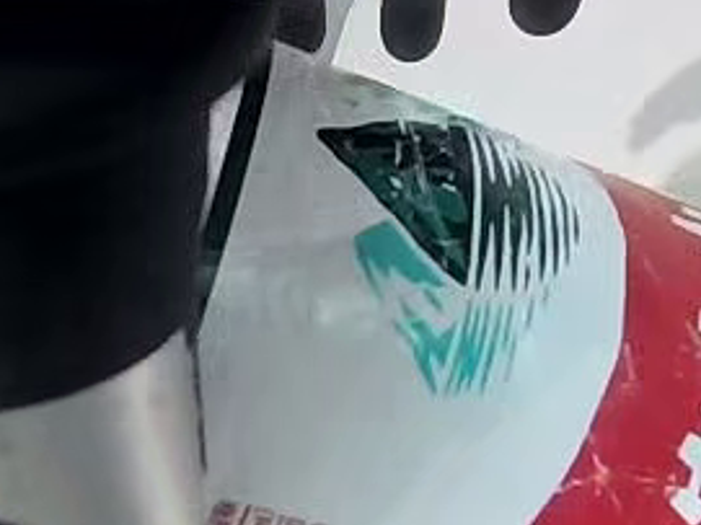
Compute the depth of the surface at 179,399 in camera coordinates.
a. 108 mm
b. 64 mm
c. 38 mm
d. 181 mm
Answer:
b. 64 mm
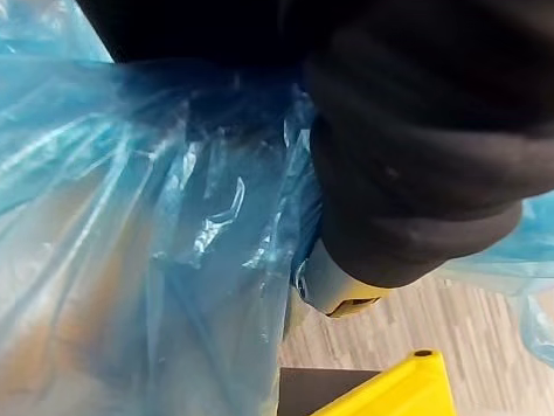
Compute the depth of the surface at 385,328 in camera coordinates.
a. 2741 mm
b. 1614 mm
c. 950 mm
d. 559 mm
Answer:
c. 950 mm
